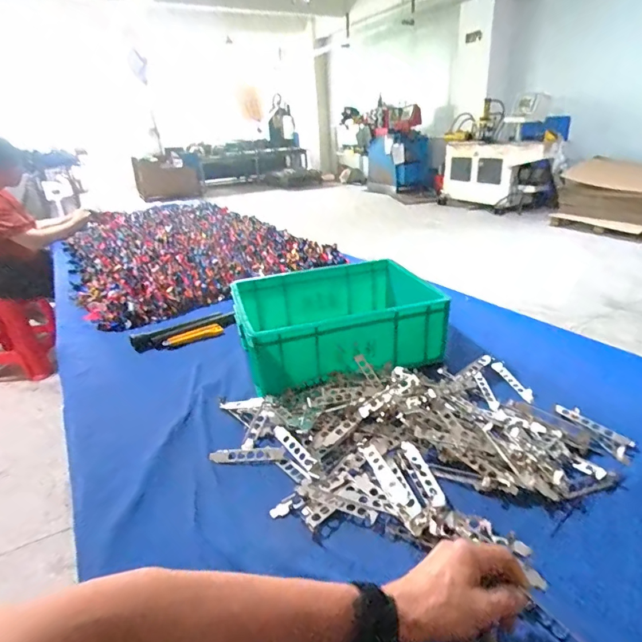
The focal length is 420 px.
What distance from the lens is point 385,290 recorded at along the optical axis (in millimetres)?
1121

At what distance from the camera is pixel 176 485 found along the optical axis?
62.1 centimetres

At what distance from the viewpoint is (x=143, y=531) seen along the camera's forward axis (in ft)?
1.846

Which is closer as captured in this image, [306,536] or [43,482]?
[306,536]

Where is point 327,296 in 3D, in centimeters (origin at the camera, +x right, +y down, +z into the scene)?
(1.8, -6.3, 107.7)

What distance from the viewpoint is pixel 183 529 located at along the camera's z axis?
0.561 m

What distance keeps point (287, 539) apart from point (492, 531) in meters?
0.253

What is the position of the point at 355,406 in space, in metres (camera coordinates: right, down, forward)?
(0.059, 0.146, 0.718)

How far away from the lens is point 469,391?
2.555 ft

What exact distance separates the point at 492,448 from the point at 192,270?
1.241 metres

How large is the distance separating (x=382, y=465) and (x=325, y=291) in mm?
547

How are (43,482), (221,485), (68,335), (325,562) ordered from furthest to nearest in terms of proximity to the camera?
(43,482) → (68,335) → (221,485) → (325,562)

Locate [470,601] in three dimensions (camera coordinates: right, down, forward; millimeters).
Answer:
(126, 235, 348)

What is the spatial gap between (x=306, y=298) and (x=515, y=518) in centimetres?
67.9

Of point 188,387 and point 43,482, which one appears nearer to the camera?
point 188,387

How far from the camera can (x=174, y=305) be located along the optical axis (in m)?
1.265

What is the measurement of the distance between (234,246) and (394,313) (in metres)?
1.216

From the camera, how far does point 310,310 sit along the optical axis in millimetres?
1081

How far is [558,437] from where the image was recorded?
24.16 inches

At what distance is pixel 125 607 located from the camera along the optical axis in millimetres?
273

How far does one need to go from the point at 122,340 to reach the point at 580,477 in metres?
1.058

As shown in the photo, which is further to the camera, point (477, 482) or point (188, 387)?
point (188, 387)

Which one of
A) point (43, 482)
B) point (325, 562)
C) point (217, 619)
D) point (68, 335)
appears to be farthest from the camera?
point (43, 482)
